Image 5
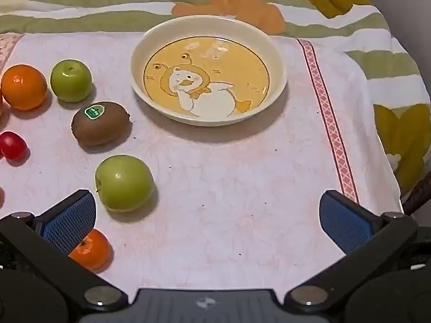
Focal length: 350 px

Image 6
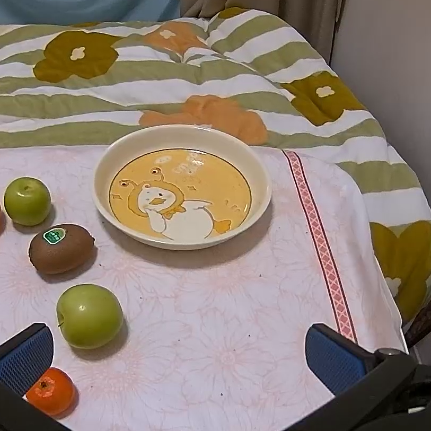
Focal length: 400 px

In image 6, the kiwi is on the left.
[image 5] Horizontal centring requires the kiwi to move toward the right.
